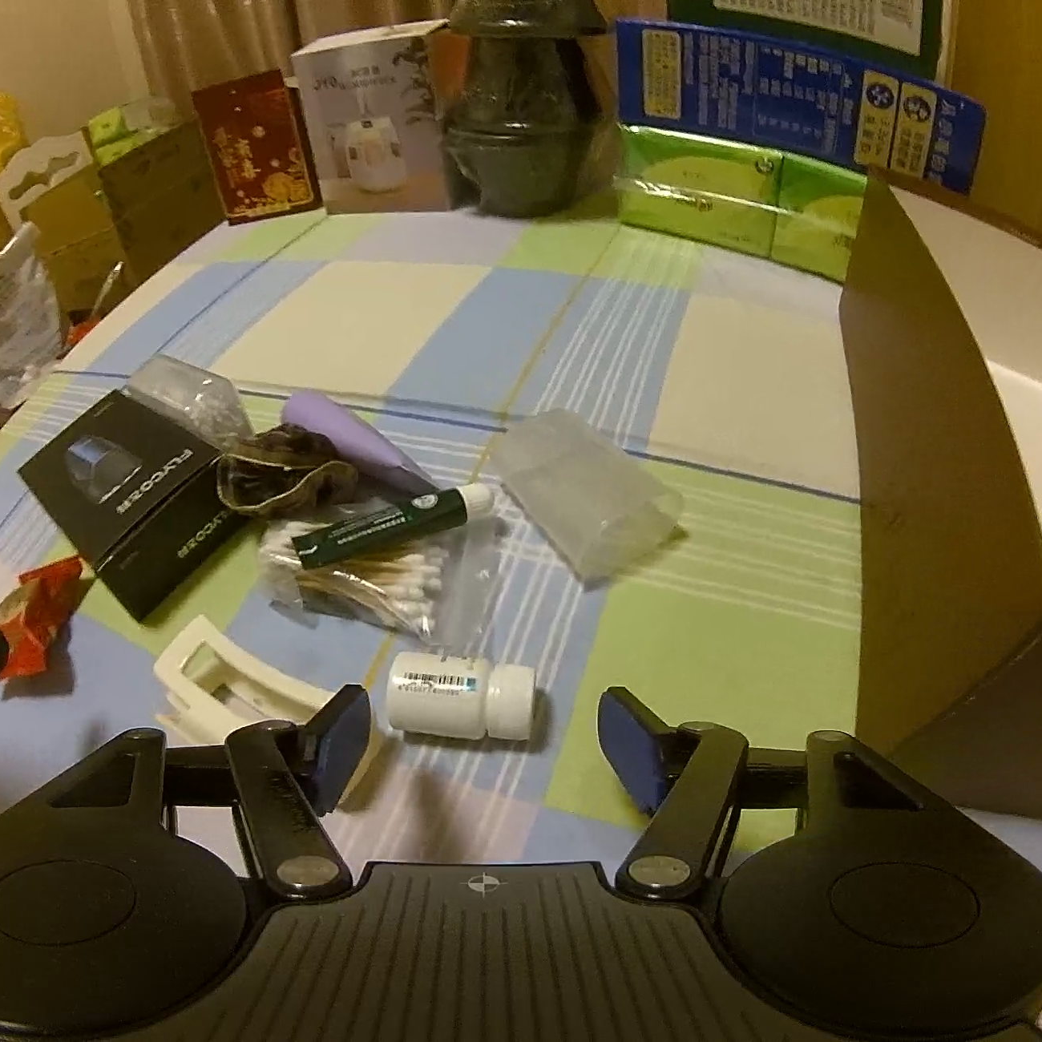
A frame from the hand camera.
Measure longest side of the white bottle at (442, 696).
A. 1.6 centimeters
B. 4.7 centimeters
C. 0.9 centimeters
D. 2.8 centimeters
B
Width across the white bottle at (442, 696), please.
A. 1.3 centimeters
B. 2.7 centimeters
B
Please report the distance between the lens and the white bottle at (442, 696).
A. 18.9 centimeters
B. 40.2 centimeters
A
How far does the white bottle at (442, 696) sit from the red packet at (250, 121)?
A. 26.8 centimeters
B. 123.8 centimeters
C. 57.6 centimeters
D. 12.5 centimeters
C
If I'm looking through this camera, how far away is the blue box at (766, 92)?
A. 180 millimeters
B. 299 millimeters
B
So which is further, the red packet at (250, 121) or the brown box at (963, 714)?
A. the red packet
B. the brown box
A
